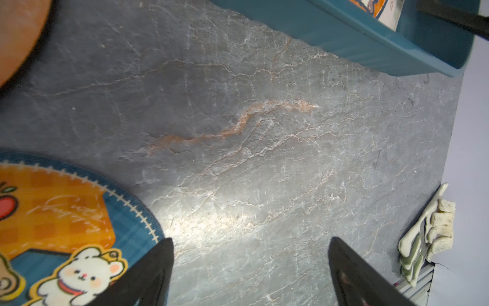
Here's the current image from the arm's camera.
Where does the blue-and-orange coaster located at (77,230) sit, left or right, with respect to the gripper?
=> Left.
